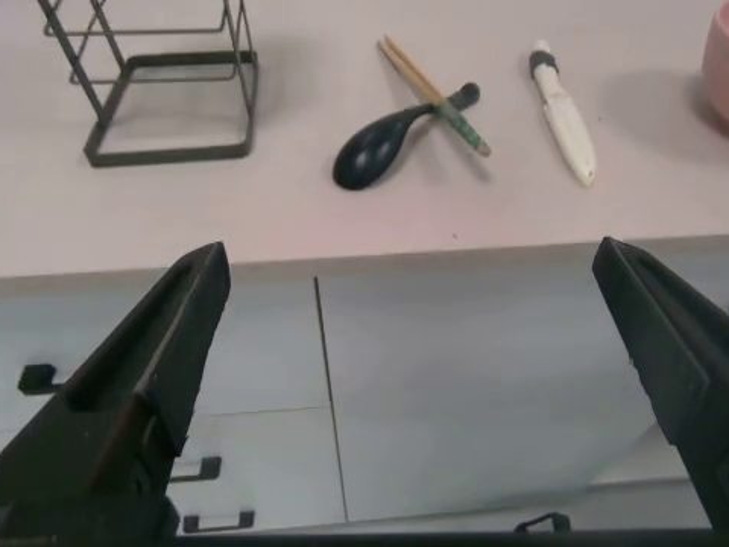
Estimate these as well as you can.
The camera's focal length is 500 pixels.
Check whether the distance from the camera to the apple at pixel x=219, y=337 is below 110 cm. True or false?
I don't see any apple in this image.
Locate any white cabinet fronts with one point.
x=470, y=380
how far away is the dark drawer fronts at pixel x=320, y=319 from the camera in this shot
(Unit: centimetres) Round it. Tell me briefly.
I can't see the dark drawer fronts here.
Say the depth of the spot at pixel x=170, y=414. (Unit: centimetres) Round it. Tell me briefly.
The camera is 9 cm from the spot at pixel x=170, y=414.
